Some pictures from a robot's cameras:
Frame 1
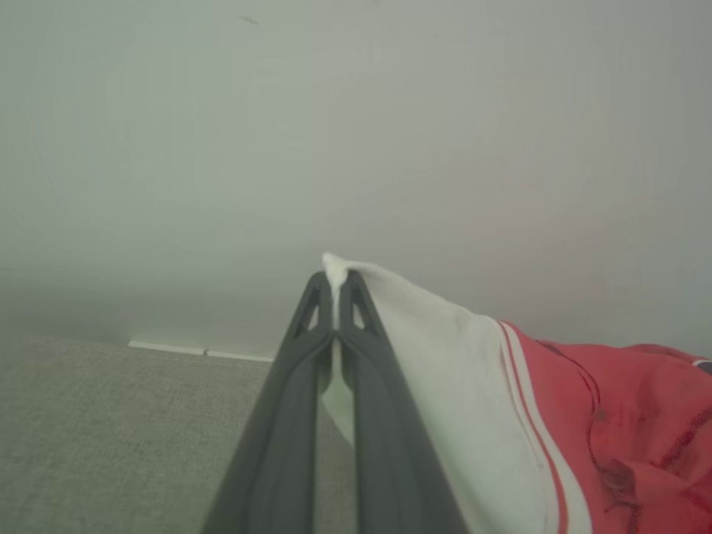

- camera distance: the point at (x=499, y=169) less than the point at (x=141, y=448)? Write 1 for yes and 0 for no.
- 0
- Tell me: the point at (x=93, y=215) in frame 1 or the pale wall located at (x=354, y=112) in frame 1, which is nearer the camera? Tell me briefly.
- The closer one is the pale wall located at (x=354, y=112) in frame 1.
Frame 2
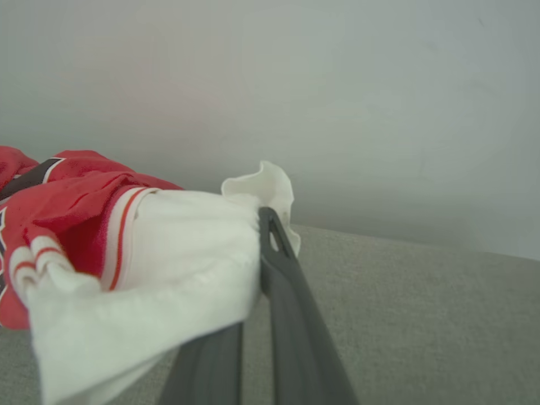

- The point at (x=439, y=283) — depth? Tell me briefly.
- Maybe 21.7 cm.
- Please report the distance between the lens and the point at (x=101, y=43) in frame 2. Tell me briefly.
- Approximately 24.5 cm.
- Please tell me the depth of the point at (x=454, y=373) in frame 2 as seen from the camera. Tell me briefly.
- It's roughly 17.3 cm from the lens.
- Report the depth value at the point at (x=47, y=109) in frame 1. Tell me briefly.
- Estimated at 27.7 cm.
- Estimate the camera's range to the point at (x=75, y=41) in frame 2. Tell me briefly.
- Approximately 24.5 cm.
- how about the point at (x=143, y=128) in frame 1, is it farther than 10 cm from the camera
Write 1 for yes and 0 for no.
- 1
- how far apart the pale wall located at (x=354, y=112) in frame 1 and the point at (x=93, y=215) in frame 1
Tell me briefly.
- That's roughly 26.8 cm.
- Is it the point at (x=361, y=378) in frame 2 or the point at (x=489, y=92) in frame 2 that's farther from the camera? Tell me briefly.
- the point at (x=489, y=92) in frame 2
